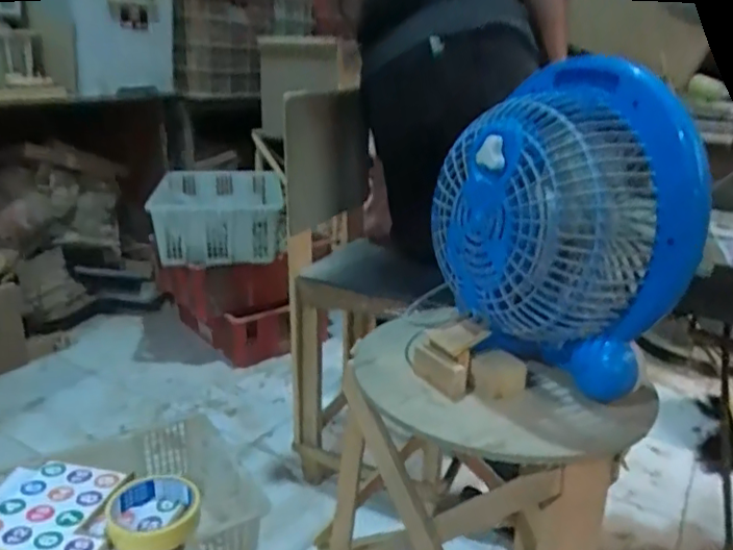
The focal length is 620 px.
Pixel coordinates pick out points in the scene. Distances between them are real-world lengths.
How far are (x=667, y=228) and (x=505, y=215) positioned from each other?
116 mm

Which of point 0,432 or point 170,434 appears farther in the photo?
point 0,432

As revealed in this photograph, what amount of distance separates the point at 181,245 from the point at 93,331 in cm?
56.8

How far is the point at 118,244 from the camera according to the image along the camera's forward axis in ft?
6.87

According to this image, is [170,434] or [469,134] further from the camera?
[170,434]

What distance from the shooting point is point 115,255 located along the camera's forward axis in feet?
7.17

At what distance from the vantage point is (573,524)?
467 millimetres

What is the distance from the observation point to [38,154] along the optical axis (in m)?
1.97

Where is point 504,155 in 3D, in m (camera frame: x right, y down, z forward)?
(0.107, -0.093, 0.479)

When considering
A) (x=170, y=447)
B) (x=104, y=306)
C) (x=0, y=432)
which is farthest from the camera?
(x=104, y=306)

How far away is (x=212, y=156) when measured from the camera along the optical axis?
2666 millimetres

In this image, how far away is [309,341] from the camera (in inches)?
50.52

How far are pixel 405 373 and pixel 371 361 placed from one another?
3.9cm

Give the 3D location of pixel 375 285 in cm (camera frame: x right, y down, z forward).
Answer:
(1.8, 2.3, 128.1)

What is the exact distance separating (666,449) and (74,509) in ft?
4.63

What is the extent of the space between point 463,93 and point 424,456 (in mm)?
693

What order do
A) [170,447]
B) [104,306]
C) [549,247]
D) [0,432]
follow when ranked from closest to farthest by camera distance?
[549,247], [170,447], [0,432], [104,306]

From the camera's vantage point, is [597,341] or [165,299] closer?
[597,341]

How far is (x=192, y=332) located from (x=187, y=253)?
14.69 inches

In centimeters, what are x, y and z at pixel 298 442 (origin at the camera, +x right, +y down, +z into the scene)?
(-15.2, 37.1, 137.2)

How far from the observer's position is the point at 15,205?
2.12 meters

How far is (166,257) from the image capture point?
1.69 meters

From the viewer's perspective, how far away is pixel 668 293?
0.46 m
